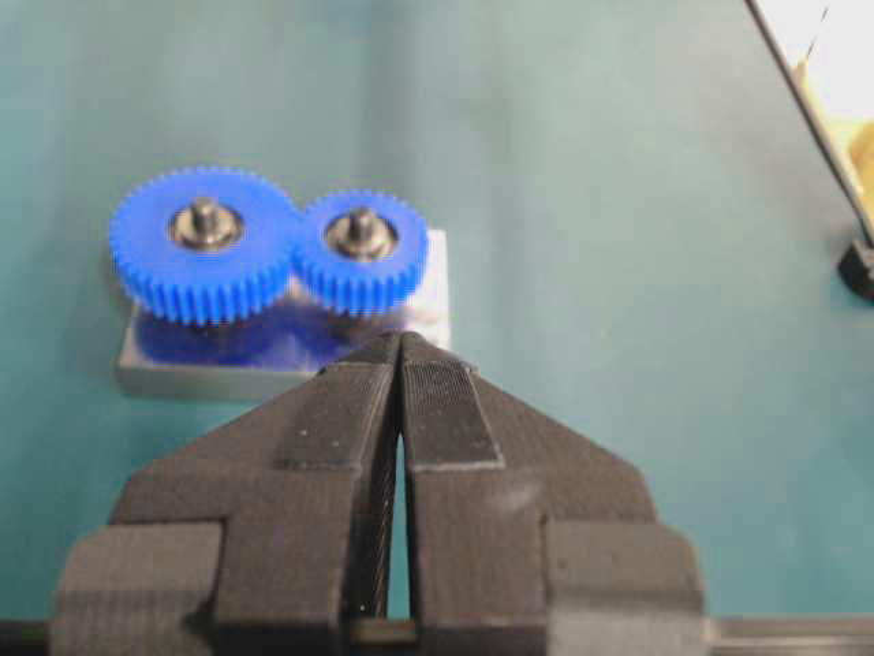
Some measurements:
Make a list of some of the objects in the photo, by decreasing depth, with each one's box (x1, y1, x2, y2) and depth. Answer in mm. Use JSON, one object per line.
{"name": "silver metal block", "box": [117, 230, 451, 400], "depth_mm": 410}
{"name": "blue plastic gear", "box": [292, 190, 427, 316], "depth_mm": 383}
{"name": "blue plastic gear", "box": [109, 168, 302, 327], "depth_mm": 373}

